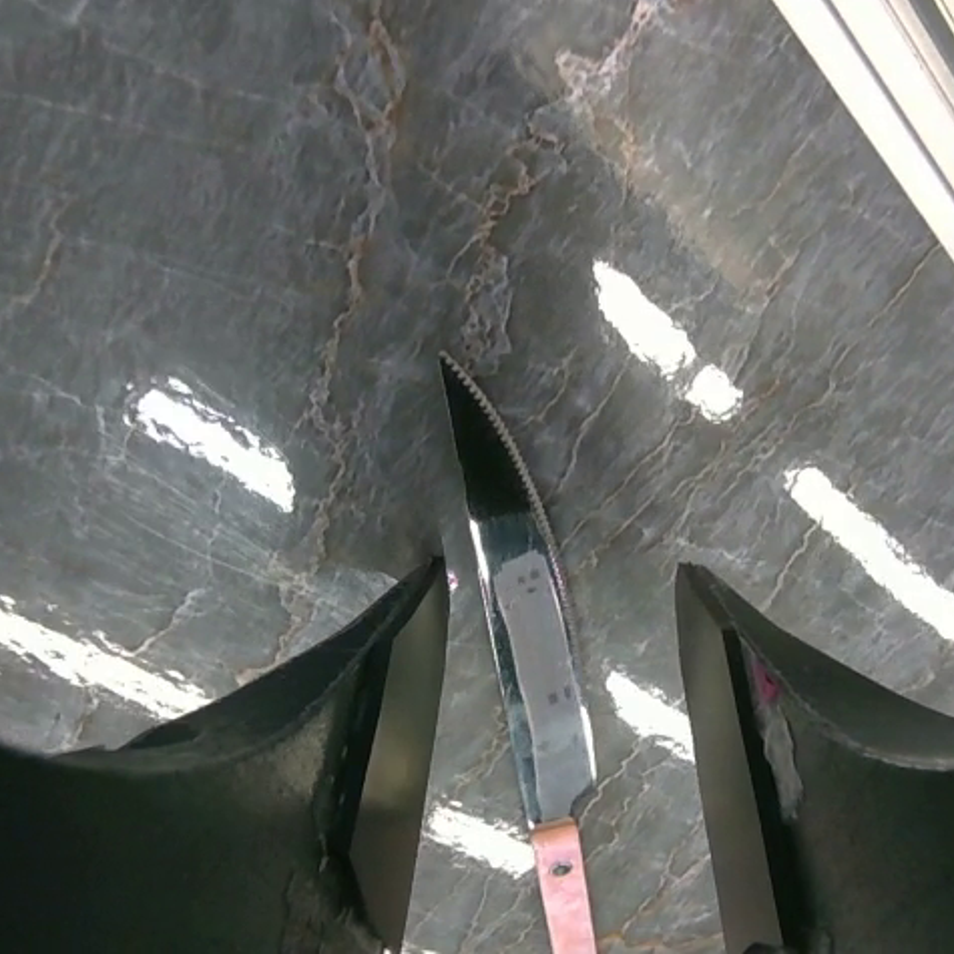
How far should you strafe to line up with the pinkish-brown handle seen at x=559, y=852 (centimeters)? left: 0.1
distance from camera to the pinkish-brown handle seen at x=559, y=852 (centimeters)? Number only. 18.9
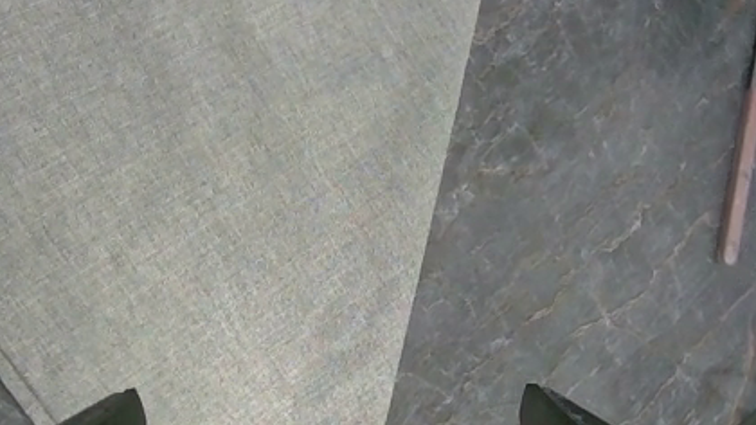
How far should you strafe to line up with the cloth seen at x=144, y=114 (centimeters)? left: 7.3
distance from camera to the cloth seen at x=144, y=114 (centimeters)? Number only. 27.6
